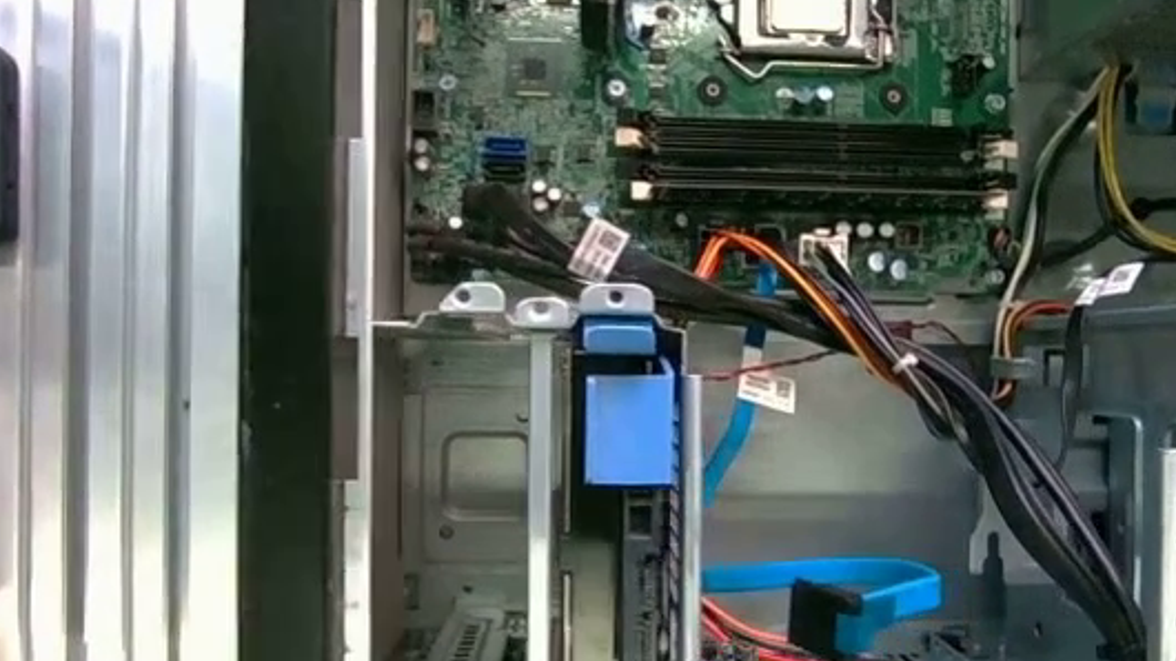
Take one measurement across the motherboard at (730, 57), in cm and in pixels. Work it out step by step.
Actual size ~ 24.5 cm
Endpoints: (411, 57), (1010, 57)
Size in the image = 1010 - 411 = 599 px
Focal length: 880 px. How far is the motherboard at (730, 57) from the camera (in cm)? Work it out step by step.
Depth = focal length * actual size / size in the image = 880 * 24.5 / 599 = 36.0 cm
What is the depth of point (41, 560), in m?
0.353
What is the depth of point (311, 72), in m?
0.188
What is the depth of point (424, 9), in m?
0.340
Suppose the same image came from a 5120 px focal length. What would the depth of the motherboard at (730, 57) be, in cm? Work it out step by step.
Depth = focal length * actual size / size in the image = 5120 * 24.5 / 599 = 209.4 cm
